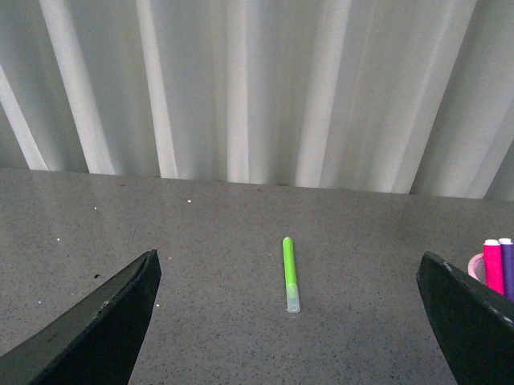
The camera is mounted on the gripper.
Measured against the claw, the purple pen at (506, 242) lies right.
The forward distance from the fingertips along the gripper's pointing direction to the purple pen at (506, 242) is 20.0 cm.
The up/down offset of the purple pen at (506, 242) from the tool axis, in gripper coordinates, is 14.9 cm down.
